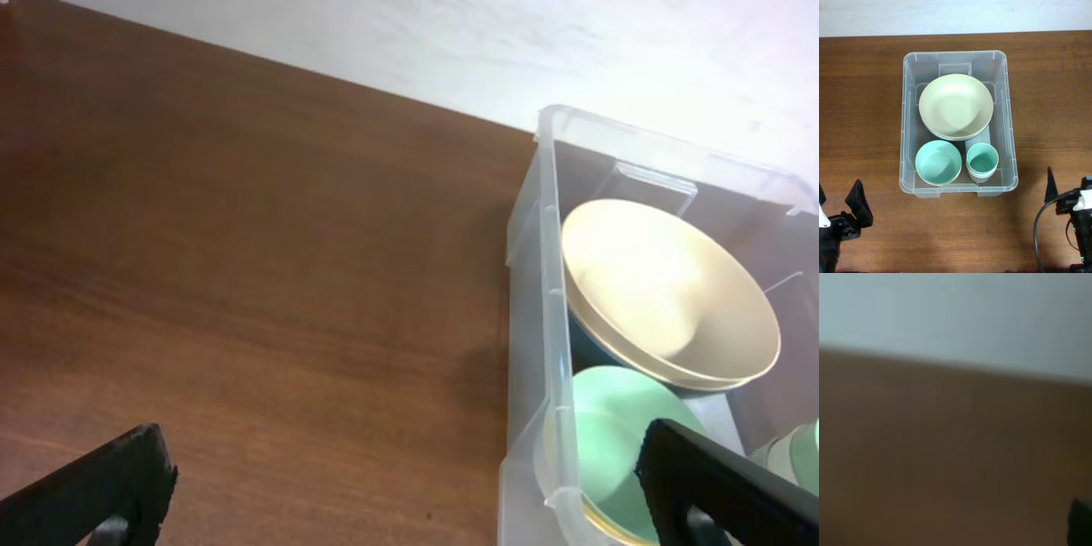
**Would you say the spot at pixel (832, 455) is behind the spot at pixel (963, 326), depth-wise, from the camera's view?**
no

**Would you say the spot at pixel (825, 522) is behind the spot at pixel (1022, 342), depth-wise, from the camera's view?**
no

**Would you say the spot at pixel (1076, 354) is behind the spot at pixel (938, 492), depth-wise, from the camera's view?**
yes

